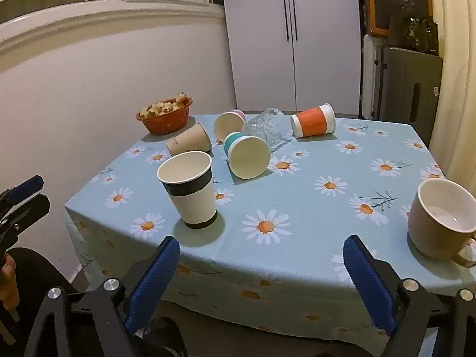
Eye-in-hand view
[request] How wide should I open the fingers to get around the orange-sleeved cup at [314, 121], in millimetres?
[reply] approximately 64 mm
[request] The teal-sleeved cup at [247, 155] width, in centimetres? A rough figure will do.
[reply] approximately 8 cm
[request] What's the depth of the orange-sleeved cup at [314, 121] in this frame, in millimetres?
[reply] approximately 475 mm
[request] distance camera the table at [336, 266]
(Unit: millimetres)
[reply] approximately 237 mm
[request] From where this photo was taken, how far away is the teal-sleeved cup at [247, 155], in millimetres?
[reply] approximately 377 mm
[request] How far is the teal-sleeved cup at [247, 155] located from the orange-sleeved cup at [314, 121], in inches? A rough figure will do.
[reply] approximately 8 in
